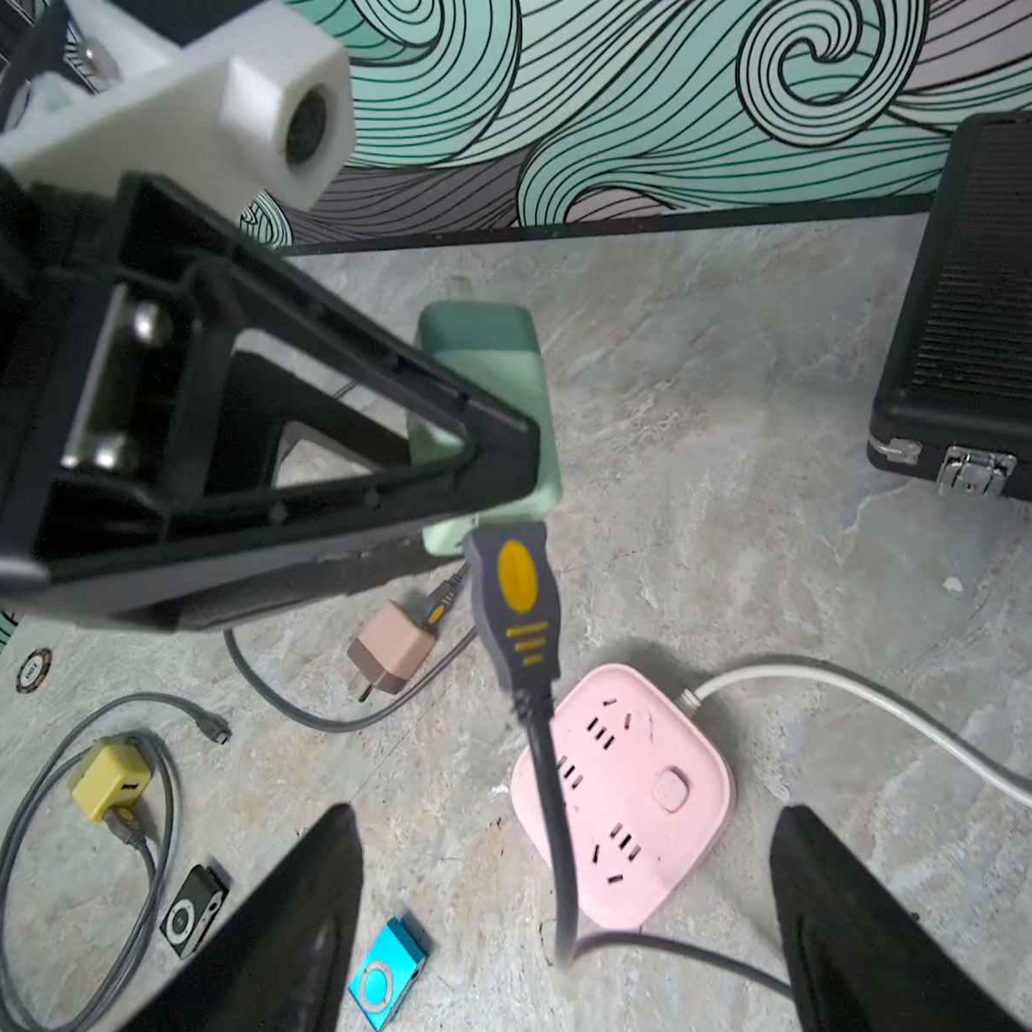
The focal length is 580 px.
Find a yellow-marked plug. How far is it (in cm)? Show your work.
Pixel: (515, 607)
Endpoints: (477, 627), (561, 612)
Span in pixels = √((561 − 477)² + (627 − 612)²) = 85 px
Actual span ≈ 2.0 cm
Distance = focal length × actual span ÷ span in pixels = 580 × 2.0 ÷ 85 = 13.6 cm
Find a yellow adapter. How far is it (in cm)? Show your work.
Pixel: (113, 783)
Endpoints: (88, 751), (129, 807)
Span in pixels = √((129 − 88)² + (807 − 751)²) = 69 px
Actual span ≈ 5.1 cm
Distance = focal length × actual span ÷ span in pixels = 580 × 5.1 ÷ 69 = 42.9 cm
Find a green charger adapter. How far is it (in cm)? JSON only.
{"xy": [514, 367], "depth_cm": 12.8}
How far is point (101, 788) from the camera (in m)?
0.42
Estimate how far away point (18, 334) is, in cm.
8.7
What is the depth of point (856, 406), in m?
0.37
